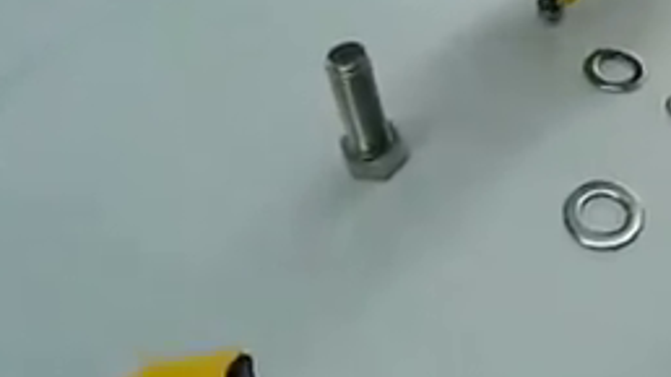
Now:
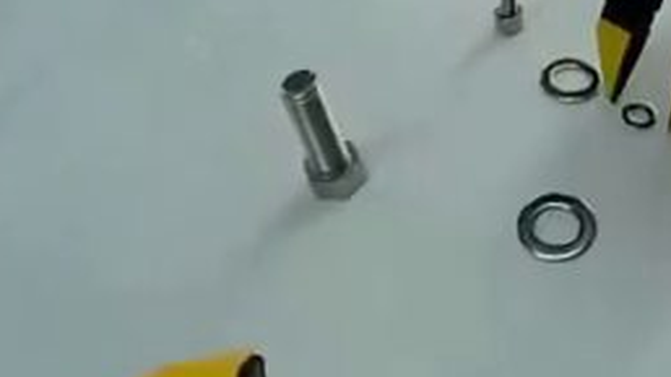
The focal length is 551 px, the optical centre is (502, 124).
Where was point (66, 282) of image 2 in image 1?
[78, 258]
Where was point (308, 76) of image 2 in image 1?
[356, 49]
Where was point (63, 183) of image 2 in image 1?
[78, 156]
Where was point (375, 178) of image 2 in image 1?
[415, 159]
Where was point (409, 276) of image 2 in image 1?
[450, 262]
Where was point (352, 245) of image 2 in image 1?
[389, 228]
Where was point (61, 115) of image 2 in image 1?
[77, 87]
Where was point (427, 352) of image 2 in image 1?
[470, 341]
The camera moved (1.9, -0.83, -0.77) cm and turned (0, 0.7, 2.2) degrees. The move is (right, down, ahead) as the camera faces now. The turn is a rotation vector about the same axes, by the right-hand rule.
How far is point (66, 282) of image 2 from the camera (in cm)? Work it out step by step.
Match in image 1: (78, 258)
Lens distortion: too large to triangulate
Depth ≈ 22.5 cm
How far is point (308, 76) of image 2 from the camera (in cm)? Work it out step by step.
Match in image 1: (356, 49)
Lens distortion: too large to triangulate
Depth ≈ 23.1 cm
